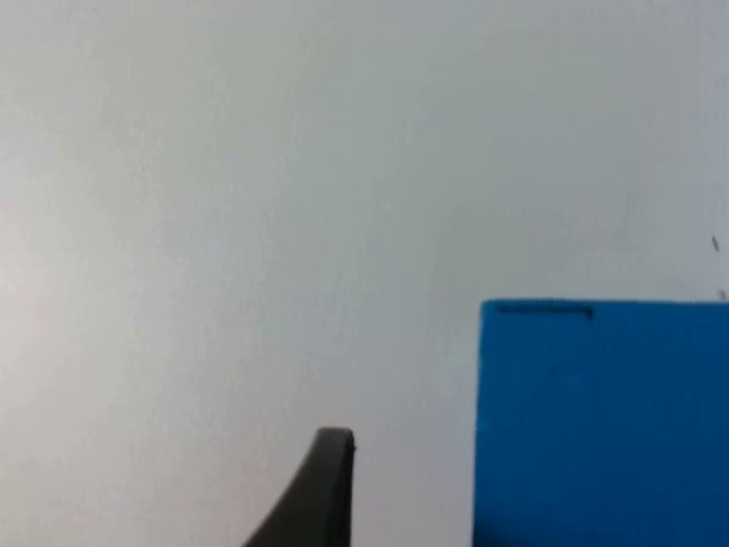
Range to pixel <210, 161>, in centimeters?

roughly 19.0 centimeters

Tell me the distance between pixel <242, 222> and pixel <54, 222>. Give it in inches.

roughly 2.2 inches

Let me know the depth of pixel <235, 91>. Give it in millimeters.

roughly 192 millimeters

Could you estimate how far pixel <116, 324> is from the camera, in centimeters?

roughly 18.8 centimeters

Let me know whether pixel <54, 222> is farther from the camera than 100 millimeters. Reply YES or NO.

YES

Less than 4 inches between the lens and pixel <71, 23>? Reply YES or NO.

NO

